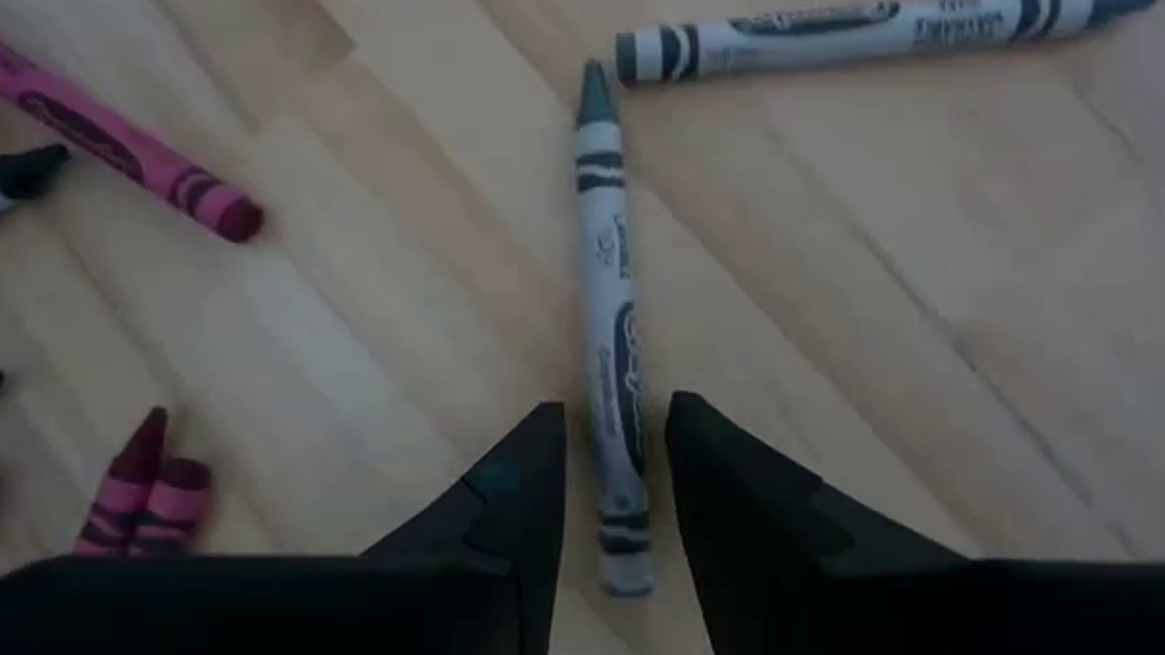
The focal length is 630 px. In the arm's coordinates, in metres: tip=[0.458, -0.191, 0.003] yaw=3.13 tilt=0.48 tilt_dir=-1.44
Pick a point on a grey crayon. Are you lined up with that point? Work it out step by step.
Grey crayon: pixel (607, 301)
Where the gripper would land: (616, 426)
Offset right in the picture ≈ -0.001 m
Offset up in the picture ≈ 0.021 m
Picture right, in the arm's axes = (cos(yaw), sin(yaw)) = (cos(3.13), sin(3.13)) = (-1.000, 0.012)
Picture up, in the arm's axes = (-sin(yaw), cos(yaw)) = (-0.012, -1.000)
Move = offset right × picture right + offset up × picture up = -0.001 × (-1.000, 0.012) + 0.021 × (-0.012, -1.000) = (0.001, -0.021) m
New position = tip + move = (0.458, -0.191) + (0.001, -0.021) = (0.459, -0.212) m
Length of the move = √(0.001² + (-0.021)²) = 0.021 m
Lined up (within 0.02 m)? 0.021 ≥ 0.02, so no
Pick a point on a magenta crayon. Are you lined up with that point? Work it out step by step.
Magenta crayon: pixel (97, 135)
Where the gripper would land: (616, 426)
Offset right in the picture ≈ -0.094 m
Offset up in the picture ≈ 0.052 m
Picture right, in the arm's axes = (cos(yaw), sin(yaw)) = (cos(3.13), sin(3.13)) = (-1.000, 0.012)
Picture up, in the arm's axes = (-sin(yaw), cos(yaw)) = (-0.012, -1.000)
Move = offset right × picture right + offset up × picture up = -0.094 × (-1.000, 0.012) + 0.052 × (-0.012, -1.000) = (0.093, -0.053) m
New position = tip + move = (0.458, -0.191) + (0.093, -0.053) = (0.551, -0.244) m
Length of the move = √(0.093² + (-0.053)²) = 0.107 m
Lined up (within 0.02 m)? 0.107 ≥ 0.02, so no
